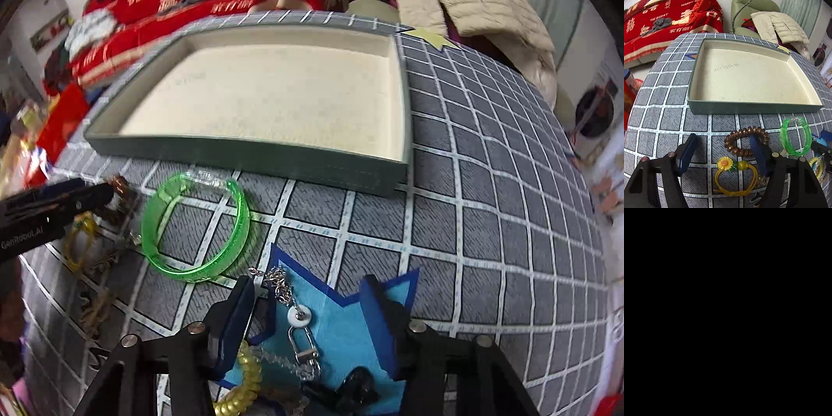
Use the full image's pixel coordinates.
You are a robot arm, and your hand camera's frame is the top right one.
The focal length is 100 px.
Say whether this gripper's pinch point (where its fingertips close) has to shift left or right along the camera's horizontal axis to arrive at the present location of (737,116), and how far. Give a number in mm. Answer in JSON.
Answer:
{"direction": "right", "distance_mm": 20}

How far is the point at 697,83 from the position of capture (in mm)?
158

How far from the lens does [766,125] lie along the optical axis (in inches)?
5.64

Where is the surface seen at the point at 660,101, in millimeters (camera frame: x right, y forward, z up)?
(-114, 140, 7)

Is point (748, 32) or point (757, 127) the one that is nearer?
point (757, 127)

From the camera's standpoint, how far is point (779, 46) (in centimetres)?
38.3

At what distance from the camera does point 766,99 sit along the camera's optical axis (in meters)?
0.17

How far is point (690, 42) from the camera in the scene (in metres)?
0.27

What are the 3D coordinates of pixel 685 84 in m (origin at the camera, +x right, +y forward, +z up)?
(-0.078, 0.166, 0.037)

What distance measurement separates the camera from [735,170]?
10.2 centimetres

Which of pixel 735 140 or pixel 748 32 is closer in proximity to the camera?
pixel 735 140

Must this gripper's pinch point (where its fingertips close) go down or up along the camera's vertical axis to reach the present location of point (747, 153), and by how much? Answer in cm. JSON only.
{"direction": "down", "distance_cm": 2.0}

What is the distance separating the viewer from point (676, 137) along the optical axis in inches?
4.53

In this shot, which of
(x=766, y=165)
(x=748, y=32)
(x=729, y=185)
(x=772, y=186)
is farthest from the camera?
(x=748, y=32)

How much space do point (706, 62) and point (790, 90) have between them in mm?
204

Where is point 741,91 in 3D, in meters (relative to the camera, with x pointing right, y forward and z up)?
(0.024, 0.170, 0.022)

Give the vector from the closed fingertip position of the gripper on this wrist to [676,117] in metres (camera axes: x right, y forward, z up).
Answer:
(-0.070, 0.001, 0.022)

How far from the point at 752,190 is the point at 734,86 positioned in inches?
6.63

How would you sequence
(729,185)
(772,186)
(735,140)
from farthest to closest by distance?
(735,140) > (729,185) > (772,186)

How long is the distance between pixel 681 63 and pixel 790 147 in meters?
0.27

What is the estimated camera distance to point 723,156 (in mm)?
112

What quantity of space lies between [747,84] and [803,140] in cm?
15.4

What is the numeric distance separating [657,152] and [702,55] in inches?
8.22

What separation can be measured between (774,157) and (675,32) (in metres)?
1.07

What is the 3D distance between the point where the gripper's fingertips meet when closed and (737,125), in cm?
2.4

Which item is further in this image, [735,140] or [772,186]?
[735,140]

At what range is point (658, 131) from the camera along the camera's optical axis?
0.11m
